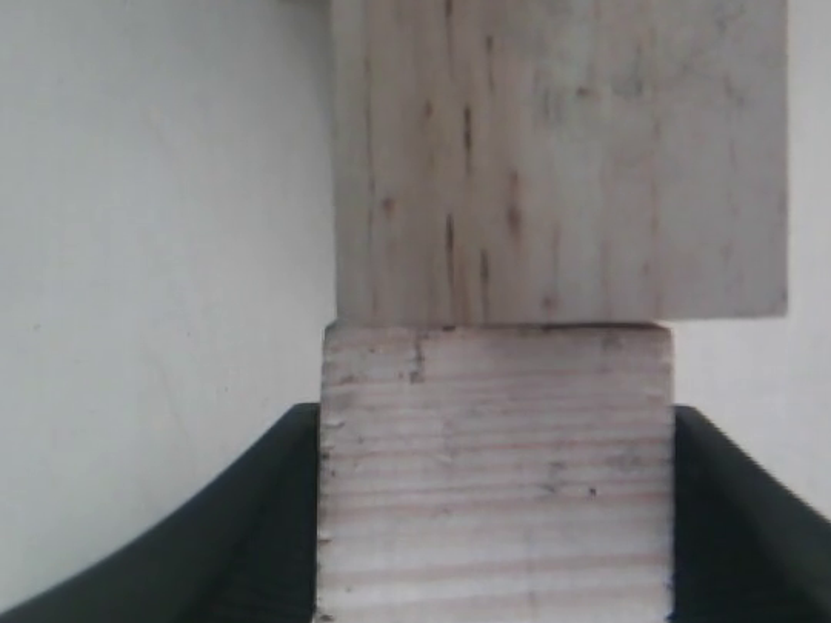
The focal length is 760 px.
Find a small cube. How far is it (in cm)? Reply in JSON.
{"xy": [494, 542], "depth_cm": 9.0}
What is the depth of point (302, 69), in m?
0.146
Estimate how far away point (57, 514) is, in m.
0.145
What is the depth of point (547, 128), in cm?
8.6
